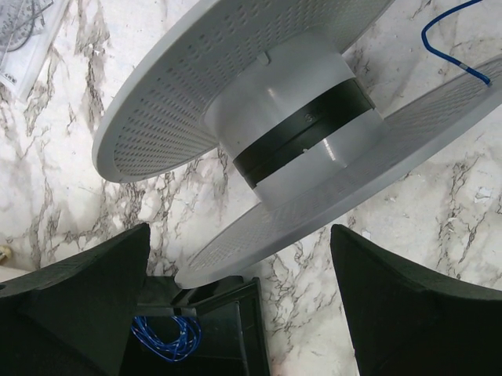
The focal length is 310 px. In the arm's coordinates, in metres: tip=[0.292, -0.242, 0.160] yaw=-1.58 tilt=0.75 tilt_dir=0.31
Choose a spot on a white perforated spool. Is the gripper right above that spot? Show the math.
White perforated spool: pixel (152, 131)
Spot straight below the gripper: (289, 186)
Error right in the picture ≈ -0.032 m
Error up in the picture ≈ 0.048 m
Picture right, in the arm's axes = (cos(yaw), sin(yaw)) = (cos(-1.58), sin(-1.58)) = (-0.009, -1.000)
Picture up, in the arm's axes = (-sin(yaw), cos(yaw)) = (1.000, -0.009)
Move = error right * picture right + error up * picture up = -0.032 * (-0.009, -1.000) + 0.048 * (1.000, -0.009) = (0.048, 0.032) m
New position = tip + move = (0.292, -0.242) + (0.048, 0.032) = (0.340, -0.210) m
Distance to move = sqrt(0.048^2 + 0.032^2) = 0.058 m
Lined up (within 0.02 m)? 0.058 >= 0.02, so no
